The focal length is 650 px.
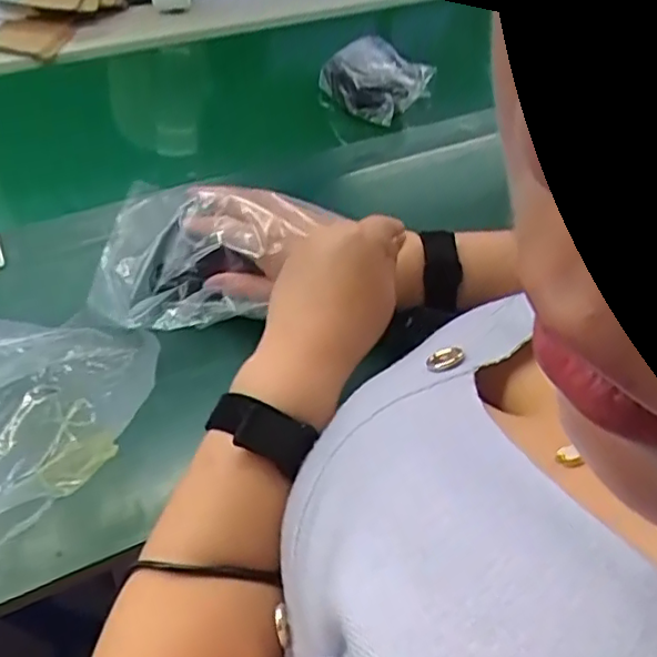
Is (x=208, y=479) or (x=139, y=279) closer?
(x=208, y=479)

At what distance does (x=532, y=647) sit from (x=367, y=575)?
58 millimetres

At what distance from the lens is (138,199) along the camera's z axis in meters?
0.52

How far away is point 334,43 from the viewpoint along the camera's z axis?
1176mm

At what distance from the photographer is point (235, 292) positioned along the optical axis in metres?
0.46

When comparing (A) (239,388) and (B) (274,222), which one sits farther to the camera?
(B) (274,222)

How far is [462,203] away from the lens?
0.81 meters

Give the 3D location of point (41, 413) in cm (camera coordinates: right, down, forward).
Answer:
(-18.8, 5.6, 42.8)

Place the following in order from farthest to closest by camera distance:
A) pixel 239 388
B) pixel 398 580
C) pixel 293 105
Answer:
pixel 293 105 > pixel 239 388 > pixel 398 580

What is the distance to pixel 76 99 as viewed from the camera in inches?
34.39

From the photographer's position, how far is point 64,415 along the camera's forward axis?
0.42m

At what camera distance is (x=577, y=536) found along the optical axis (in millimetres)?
179

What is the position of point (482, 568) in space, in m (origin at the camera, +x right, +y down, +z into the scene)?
(0.044, 0.069, 0.187)

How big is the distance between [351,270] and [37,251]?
0.30 meters

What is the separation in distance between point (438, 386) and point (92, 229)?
0.37m

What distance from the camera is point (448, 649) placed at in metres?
0.17

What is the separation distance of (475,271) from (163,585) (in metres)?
0.29

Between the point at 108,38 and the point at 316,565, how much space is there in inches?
29.03

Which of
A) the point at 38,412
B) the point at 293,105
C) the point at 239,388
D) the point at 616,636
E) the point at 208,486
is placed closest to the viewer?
the point at 616,636

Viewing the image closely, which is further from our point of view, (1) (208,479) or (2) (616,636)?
(1) (208,479)

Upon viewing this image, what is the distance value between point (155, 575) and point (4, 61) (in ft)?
2.08

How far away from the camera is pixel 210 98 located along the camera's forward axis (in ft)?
3.04

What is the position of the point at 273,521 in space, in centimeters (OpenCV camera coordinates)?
(-2.6, 9.0, 30.6)
